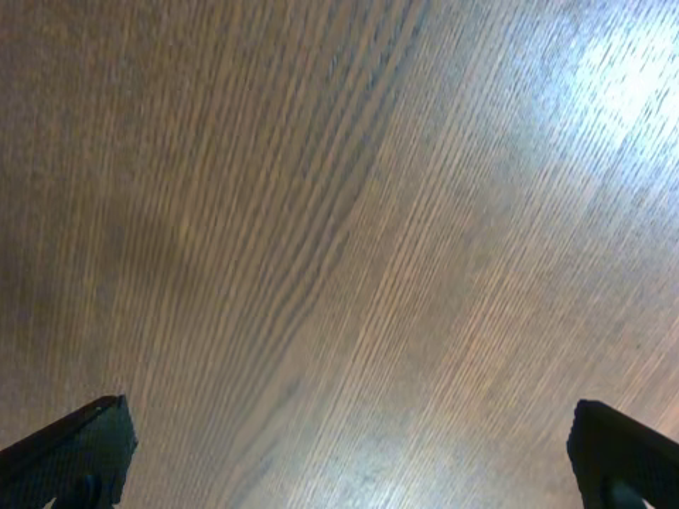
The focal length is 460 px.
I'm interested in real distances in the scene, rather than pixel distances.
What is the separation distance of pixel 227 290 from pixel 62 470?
11.9cm

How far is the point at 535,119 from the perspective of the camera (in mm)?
181

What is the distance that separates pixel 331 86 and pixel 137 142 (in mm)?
72

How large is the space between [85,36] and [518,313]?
0.207m

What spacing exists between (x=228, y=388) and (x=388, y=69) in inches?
5.98

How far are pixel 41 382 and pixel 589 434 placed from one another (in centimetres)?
20.6

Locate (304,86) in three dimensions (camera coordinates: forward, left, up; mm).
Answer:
(163, 12, 60)

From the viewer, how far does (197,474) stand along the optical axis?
22.8 centimetres

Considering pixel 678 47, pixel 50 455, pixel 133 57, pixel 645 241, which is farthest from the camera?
pixel 645 241

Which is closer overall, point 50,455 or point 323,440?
point 50,455

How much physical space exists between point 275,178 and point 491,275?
10.6cm

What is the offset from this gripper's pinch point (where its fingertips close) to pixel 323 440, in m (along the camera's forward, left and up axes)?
(0.137, 0.009, -0.060)

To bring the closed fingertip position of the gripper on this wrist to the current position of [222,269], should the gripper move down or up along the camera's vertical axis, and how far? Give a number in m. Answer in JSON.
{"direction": "up", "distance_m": 0.028}

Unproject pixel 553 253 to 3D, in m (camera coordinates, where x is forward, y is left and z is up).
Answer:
(0.208, -0.098, 0.000)

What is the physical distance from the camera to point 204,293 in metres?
0.190

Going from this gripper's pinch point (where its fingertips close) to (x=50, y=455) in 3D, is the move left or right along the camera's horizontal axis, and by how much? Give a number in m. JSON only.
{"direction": "left", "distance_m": 0.046}

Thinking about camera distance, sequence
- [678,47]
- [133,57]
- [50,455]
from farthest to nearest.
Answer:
[678,47] > [133,57] > [50,455]

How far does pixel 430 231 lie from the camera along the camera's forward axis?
0.194m

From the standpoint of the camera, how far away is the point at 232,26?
6.01 inches

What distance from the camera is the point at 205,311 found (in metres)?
0.193

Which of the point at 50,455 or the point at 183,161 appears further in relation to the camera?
the point at 183,161

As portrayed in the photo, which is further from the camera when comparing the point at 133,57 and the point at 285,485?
the point at 285,485

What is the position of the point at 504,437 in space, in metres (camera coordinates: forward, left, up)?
(0.252, -0.091, -0.102)

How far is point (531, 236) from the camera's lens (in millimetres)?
202

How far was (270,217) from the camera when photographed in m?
0.181

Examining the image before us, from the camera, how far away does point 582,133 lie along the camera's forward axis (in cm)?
18.6

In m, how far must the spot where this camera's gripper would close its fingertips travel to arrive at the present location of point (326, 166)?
0.106
